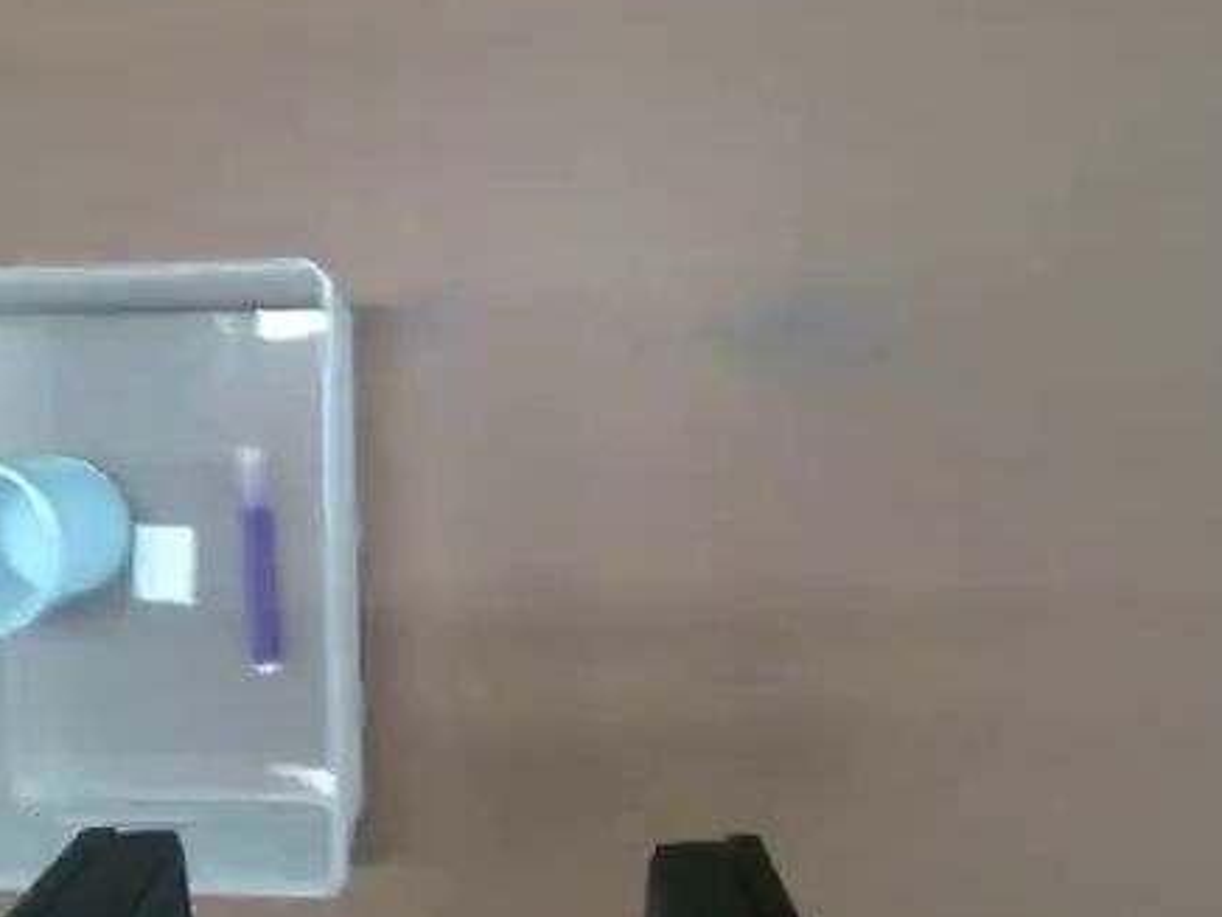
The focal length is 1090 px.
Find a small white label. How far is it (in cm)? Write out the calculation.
Location: (161, 545)
Edge pixels: (165, 525), (165, 601)
Size in pixels = 601 - 525 = 76 px
Physical size ≈ 4.5 cm
Distance = focal length · physical size / size in pixels = 1090 · 4.5 / 76 = 64.5 cm
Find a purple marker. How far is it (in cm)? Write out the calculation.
Location: (253, 489)
Edge pixels: (251, 446), (266, 670)
Size in pixels = √((266 - 251)² + (670 - 446)²) = 225 px
Physical size ≈ 13.3 cm
Distance = focal length · physical size / size in pixels = 1090 · 13.3 / 225 = 64.4 cm
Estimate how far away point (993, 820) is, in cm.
63.5
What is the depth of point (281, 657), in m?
0.65
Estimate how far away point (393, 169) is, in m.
0.62
